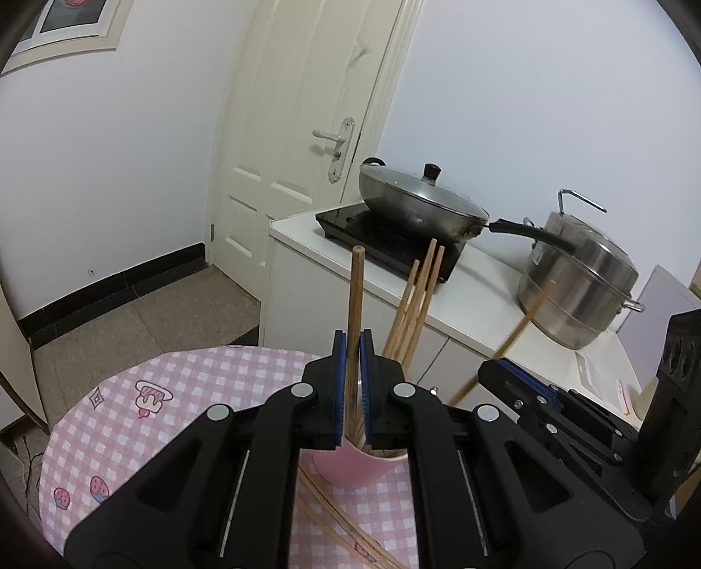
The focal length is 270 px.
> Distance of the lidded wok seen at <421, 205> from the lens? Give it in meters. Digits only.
0.470
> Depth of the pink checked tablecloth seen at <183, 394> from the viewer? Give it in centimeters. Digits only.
24.6
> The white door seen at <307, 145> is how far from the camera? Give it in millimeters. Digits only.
989
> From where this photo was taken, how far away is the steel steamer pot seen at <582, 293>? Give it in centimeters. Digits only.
37.9
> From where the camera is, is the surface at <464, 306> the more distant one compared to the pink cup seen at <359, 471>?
yes
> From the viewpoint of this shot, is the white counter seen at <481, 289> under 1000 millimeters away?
yes
